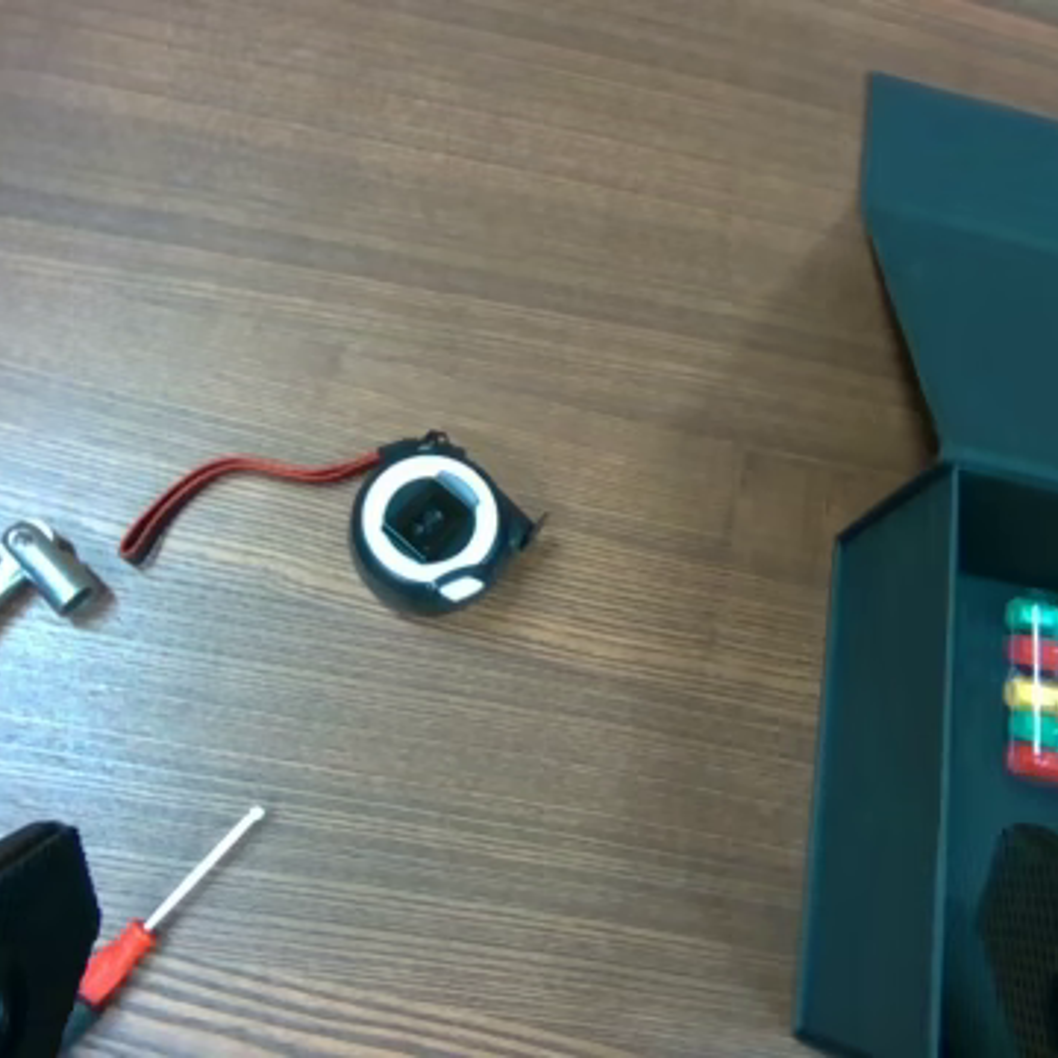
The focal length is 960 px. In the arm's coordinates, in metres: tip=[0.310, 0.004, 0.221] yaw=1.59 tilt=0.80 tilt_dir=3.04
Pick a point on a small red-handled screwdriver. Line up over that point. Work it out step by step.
Small red-handled screwdriver: pixel (116, 959)
Where the gripper would land: (450, 867)
Offset right in the picture ≈ -0.100 m
Offset up in the picture ≈ -0.027 m
Picture right, in the arm's axes = (cos(yaw), sin(yaw)) = (cos(1.59), sin(1.59)) = (-0.019, 1.000)
Picture up, in the arm's axes = (-sin(yaw), cos(yaw)) = (-1.000, -0.019)
Move = offset right × picture right + offset up × picture up = -0.100 × (-0.019, 1.000) + (-0.027) × (-1.000, -0.019) = (0.029, -0.099) m
New position = tip + move = (0.310, 0.004) + (0.029, -0.099) = (0.339, -0.095) m
Distance to move = √(0.029² + (-0.099)²) = 0.103 m
Lined up before the move (within 0.02 m)? 0.103 ≥ 0.02, so no
